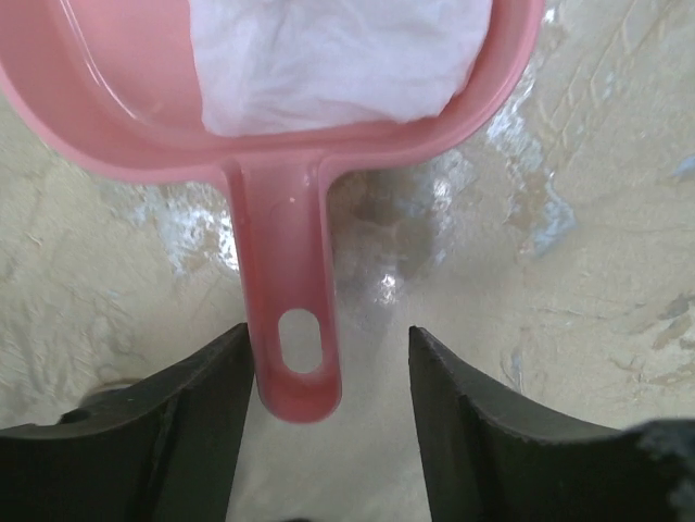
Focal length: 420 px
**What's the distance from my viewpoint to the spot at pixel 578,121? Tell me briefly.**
13.7 cm or so.

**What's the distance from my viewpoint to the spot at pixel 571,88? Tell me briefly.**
13.3 cm or so.

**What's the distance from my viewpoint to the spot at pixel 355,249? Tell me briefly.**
16.1 cm or so.

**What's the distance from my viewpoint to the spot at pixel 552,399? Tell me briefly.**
19.6 cm or so.

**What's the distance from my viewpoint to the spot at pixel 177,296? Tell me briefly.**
17.2 cm or so.

